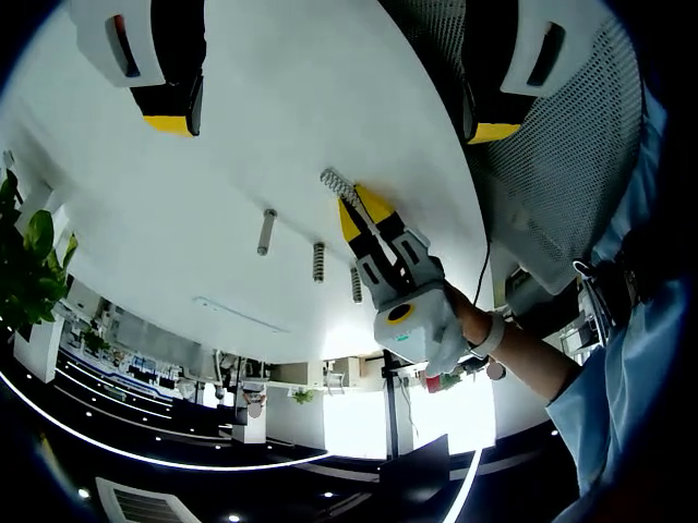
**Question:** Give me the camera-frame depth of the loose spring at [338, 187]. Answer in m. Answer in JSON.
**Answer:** {"value_m": 0.237}

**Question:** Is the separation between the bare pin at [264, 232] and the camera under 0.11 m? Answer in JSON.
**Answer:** {"value": false}

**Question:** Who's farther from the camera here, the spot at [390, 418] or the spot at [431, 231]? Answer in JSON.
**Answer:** {"value": "spot at [390, 418]"}

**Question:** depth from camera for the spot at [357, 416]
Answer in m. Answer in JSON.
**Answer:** {"value_m": 3.710}

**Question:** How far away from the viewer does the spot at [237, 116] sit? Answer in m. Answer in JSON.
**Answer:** {"value_m": 0.172}

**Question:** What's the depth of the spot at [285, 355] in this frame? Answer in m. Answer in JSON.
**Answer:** {"value_m": 0.977}

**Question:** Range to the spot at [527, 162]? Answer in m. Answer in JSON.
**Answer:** {"value_m": 0.166}

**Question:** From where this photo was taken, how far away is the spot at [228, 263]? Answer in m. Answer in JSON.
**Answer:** {"value_m": 0.357}

